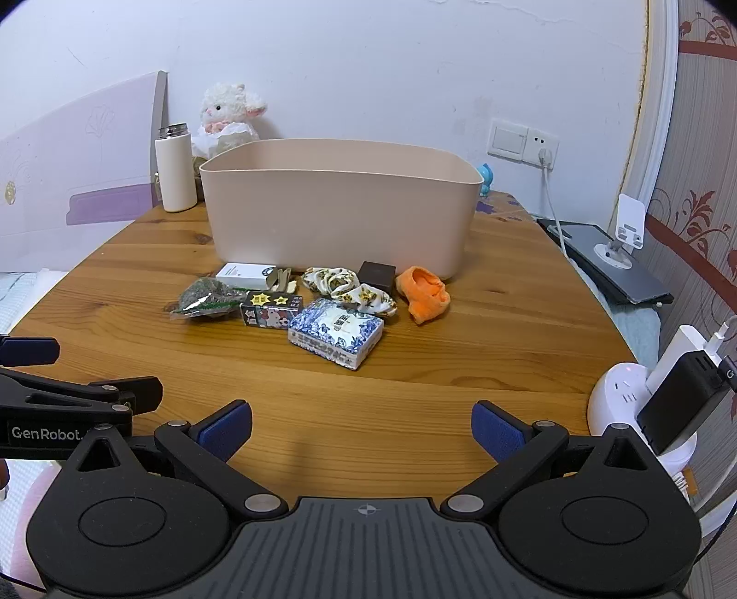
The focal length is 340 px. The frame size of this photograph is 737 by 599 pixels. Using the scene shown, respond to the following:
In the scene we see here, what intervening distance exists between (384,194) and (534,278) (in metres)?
0.241

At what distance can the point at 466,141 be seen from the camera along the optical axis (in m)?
0.682

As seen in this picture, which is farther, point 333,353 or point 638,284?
point 638,284

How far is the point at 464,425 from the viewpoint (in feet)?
0.746

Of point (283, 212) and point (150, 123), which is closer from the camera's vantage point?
point (283, 212)

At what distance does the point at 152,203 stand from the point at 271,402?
0.731m

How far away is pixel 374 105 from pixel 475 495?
778 millimetres

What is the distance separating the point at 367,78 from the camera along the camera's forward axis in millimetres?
608

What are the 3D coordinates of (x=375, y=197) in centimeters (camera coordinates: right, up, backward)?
(0.6, 11.2, -29.5)

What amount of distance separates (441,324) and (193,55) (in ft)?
2.744

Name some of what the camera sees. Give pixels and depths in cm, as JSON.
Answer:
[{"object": "cartoon box", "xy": [272, 311], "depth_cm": 28.1}, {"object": "floral scrunchie", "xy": [350, 286], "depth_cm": 27.5}, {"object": "orange cloth", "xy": [424, 293], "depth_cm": 30.4}, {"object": "beige bin", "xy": [339, 210], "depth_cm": 30.5}, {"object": "white box", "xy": [244, 274], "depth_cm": 33.1}, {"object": "blue-patterned box", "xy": [336, 334], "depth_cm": 26.0}]

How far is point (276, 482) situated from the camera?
18.4cm

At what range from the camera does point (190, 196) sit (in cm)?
51.6

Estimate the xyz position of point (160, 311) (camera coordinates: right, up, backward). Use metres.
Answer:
(-0.210, 0.011, -0.301)

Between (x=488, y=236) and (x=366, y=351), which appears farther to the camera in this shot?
(x=488, y=236)

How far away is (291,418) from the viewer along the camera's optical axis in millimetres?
223

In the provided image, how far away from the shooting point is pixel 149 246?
411 millimetres

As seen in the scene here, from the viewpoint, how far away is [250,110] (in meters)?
0.583
